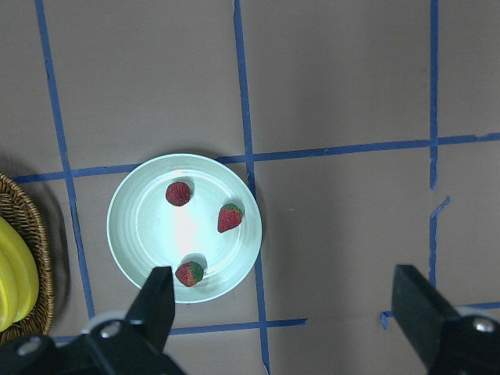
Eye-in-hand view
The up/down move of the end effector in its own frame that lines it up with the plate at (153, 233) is 9.0 cm down.
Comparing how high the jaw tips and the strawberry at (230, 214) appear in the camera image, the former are lower.
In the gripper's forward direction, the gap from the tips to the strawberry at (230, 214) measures 28.7 cm.
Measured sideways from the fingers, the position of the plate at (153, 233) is 15.4 cm to the left.
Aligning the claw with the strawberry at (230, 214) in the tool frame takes 5.0 cm to the left and 5.6 cm down.
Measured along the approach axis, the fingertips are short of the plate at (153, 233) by 30.8 cm.
